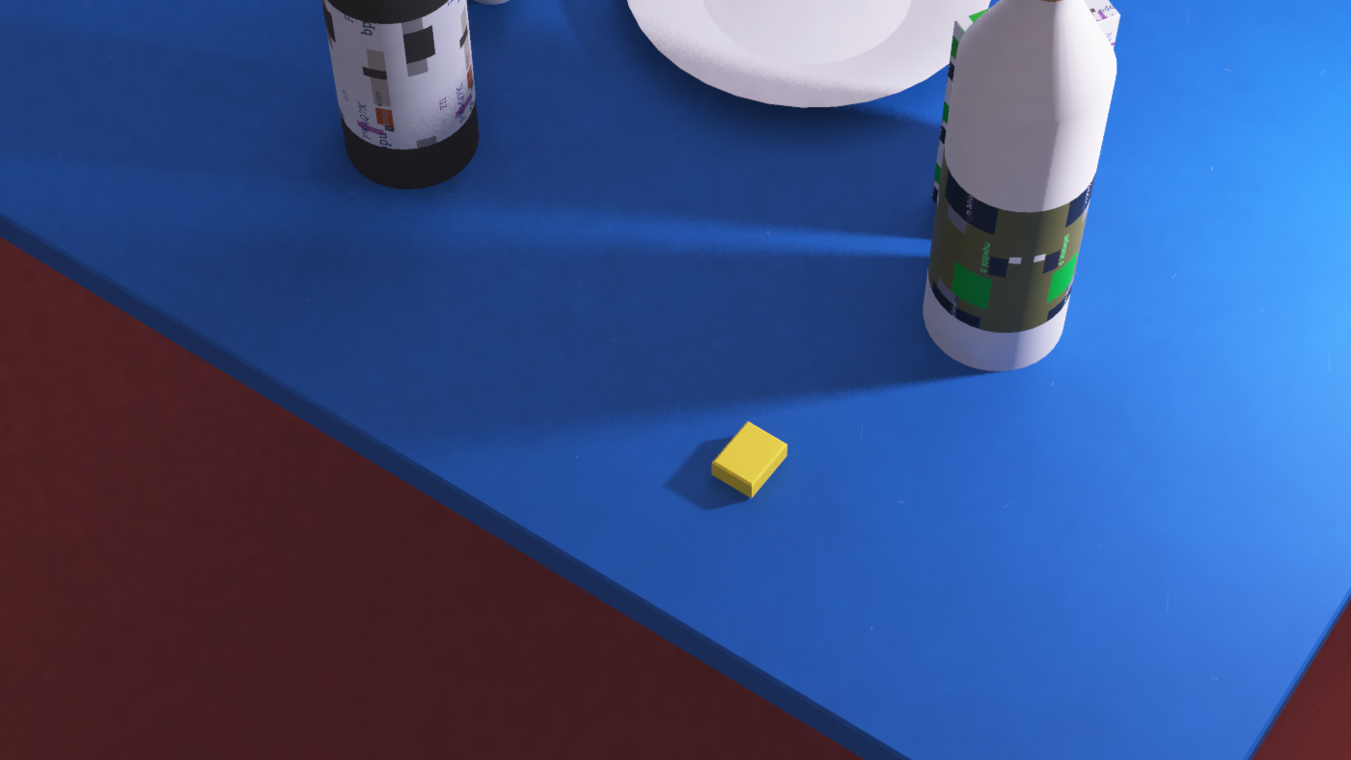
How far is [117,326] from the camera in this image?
8.830 feet

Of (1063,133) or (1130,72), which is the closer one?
(1063,133)

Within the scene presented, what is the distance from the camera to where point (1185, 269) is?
5.285ft

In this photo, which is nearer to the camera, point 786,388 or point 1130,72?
point 786,388

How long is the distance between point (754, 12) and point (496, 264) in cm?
27.2

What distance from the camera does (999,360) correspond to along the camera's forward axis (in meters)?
1.56

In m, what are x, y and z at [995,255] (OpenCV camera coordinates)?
(0.185, -0.072, 1.474)

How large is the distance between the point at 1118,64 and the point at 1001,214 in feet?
1.03

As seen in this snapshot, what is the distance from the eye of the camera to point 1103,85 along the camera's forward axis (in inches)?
54.45

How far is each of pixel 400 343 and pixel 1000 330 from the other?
0.37 meters

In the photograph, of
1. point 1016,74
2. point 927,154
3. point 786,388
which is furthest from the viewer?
point 927,154

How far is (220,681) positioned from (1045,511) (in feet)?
3.83

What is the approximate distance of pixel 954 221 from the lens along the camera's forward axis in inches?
58.13

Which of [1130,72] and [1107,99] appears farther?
[1130,72]

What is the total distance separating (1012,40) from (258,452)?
1401 millimetres

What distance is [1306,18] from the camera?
1.74 metres

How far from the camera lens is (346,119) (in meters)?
1.62

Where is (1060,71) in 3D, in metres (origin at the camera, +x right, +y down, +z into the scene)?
(0.206, -0.165, 1.363)

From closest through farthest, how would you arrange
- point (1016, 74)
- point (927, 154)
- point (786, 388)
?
point (1016, 74)
point (786, 388)
point (927, 154)

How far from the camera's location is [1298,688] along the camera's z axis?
96.14 inches

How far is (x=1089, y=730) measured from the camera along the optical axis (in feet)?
4.67

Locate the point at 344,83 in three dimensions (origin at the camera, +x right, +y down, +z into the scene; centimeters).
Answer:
(-20.7, -18.5, 158.9)

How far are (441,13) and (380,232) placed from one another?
0.16m
